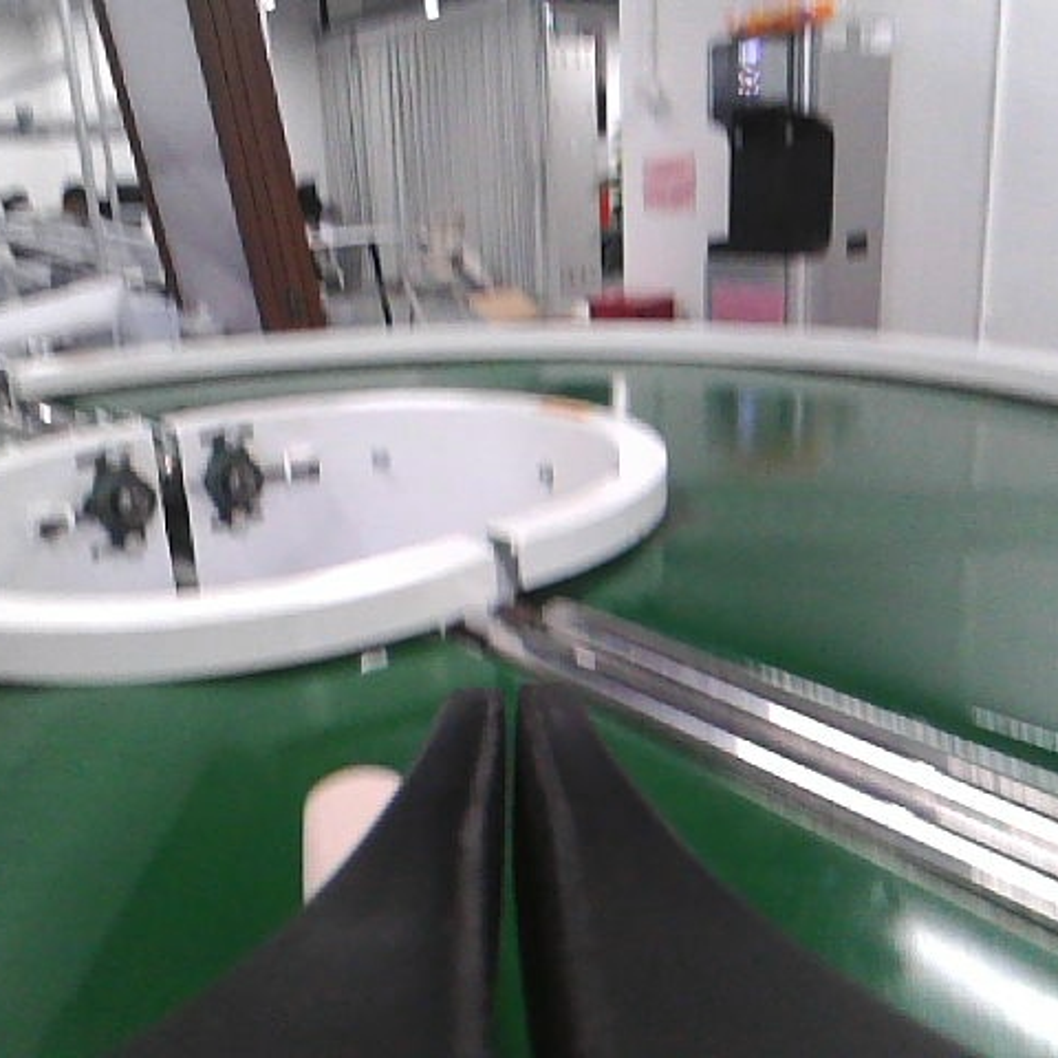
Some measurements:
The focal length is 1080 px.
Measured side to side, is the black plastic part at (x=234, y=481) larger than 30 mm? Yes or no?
Yes.
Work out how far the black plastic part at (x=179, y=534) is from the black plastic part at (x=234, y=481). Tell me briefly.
Close to 77 mm.
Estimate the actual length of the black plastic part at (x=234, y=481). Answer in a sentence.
I'd put the black plastic part at (x=234, y=481) at 86 mm.
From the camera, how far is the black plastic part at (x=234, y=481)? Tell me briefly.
1110 mm from the camera.
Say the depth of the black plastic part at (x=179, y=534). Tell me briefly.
1104 mm from the camera.
